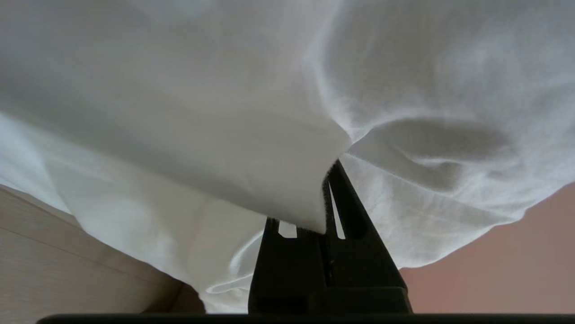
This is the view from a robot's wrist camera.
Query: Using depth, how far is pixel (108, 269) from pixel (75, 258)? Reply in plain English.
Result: Looks like 6.8 inches.
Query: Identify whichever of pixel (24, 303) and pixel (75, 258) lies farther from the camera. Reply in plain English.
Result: I think pixel (75, 258).
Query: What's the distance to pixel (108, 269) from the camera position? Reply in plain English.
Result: Maybe 36.7 inches.
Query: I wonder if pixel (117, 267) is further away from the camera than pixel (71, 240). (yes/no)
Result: Yes.
